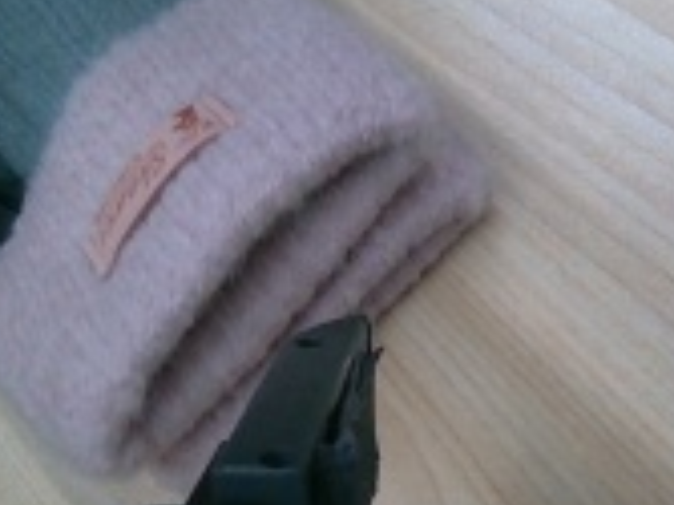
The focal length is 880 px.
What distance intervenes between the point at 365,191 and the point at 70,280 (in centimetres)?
4.9

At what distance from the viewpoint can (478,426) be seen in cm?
15.0

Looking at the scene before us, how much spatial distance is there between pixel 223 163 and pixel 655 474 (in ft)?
0.279

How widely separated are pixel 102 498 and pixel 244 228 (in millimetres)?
65

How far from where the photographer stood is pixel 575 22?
0.171 meters

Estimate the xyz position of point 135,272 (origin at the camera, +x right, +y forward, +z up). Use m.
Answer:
(-0.030, 0.141, -0.003)

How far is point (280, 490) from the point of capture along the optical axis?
0.069 m

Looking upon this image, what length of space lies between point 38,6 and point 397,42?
0.229 ft

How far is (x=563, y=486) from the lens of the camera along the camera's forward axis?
0.465 feet

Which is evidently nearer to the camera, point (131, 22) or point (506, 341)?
point (506, 341)

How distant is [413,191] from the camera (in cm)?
15.2

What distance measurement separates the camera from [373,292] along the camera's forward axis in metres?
0.159

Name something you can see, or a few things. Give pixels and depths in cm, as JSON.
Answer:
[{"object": "pink cuff", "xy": [207, 183], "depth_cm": 13.7}]

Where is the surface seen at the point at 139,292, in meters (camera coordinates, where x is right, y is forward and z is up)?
(-0.029, 0.140, -0.006)

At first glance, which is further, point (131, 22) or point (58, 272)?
point (131, 22)

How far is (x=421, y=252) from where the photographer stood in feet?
0.522

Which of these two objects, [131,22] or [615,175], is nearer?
[615,175]

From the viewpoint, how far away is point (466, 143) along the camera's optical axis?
167 millimetres
